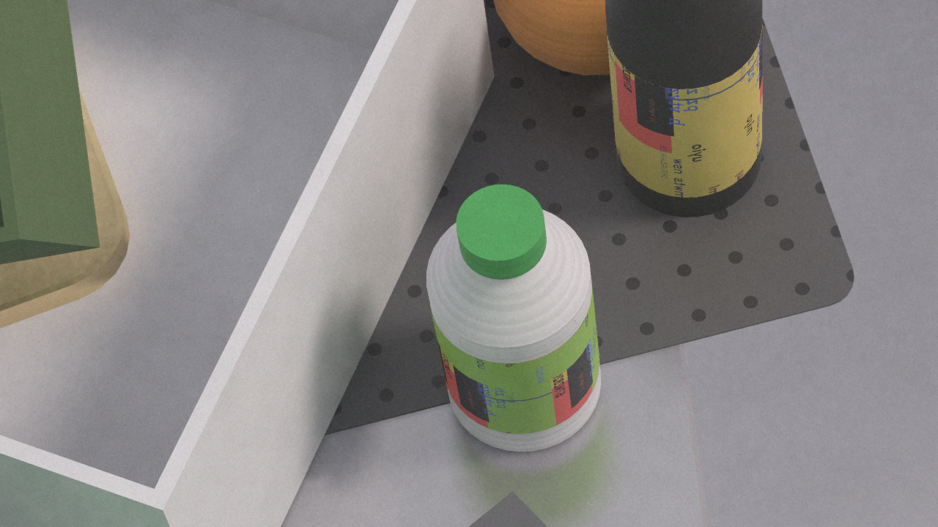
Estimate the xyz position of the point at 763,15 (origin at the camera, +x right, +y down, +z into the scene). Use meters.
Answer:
(0.225, -0.190, 2.196)

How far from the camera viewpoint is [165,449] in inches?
42.16

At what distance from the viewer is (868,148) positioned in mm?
2129

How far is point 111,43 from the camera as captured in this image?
1164 mm

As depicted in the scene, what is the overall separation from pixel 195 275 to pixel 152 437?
0.230 feet

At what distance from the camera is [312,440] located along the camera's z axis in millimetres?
1060

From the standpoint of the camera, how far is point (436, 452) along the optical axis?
106.5 cm

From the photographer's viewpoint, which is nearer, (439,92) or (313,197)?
(313,197)

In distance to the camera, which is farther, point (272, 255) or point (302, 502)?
point (302, 502)

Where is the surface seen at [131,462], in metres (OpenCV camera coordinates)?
(-0.126, 0.074, 1.069)

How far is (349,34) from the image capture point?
1148 mm

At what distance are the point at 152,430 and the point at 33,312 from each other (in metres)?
0.070

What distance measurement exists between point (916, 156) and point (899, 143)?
0.017 metres

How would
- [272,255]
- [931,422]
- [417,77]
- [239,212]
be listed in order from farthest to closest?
1. [931,422]
2. [239,212]
3. [417,77]
4. [272,255]

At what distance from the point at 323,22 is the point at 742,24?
0.675 ft

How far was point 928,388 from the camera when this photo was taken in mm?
2028

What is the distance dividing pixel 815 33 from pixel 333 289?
1.211m

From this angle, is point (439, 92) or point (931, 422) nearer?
point (439, 92)

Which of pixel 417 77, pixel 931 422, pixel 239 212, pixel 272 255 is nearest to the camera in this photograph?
pixel 272 255

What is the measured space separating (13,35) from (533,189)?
9.33 inches

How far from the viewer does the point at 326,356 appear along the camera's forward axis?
1045mm

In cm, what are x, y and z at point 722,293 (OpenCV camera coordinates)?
(9.6, 1.1, 108.7)

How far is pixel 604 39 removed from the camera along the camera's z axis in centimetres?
109.0
